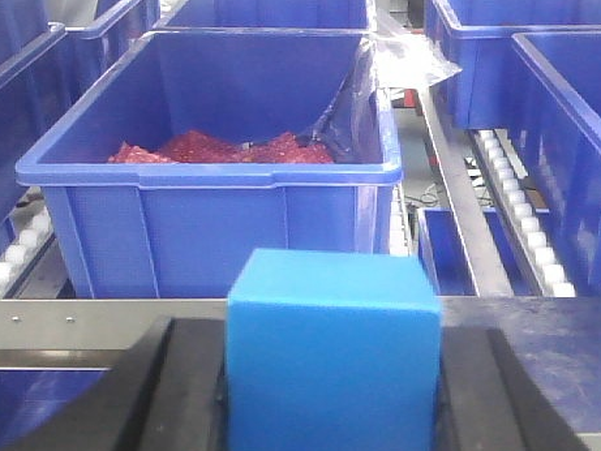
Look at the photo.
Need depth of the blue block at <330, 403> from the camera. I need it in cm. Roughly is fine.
~10 cm

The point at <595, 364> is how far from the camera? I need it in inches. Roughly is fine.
~20 in

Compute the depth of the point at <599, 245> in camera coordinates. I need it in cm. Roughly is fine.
~63 cm

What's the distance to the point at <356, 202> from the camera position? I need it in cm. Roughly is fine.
~58 cm

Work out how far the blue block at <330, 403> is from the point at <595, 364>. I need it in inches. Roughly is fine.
~19 in

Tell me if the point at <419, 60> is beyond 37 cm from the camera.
yep

